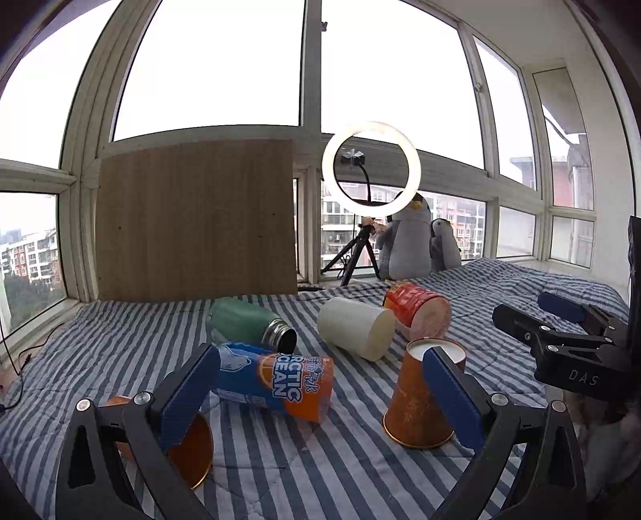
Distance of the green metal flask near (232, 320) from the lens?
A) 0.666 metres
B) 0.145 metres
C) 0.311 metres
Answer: C) 0.311 metres
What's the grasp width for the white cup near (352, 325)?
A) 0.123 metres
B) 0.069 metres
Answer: B) 0.069 metres
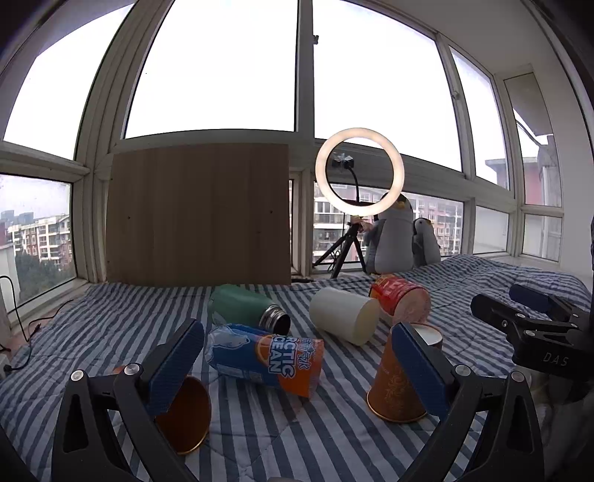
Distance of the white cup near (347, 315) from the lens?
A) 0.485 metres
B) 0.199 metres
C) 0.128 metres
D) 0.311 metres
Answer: D) 0.311 metres
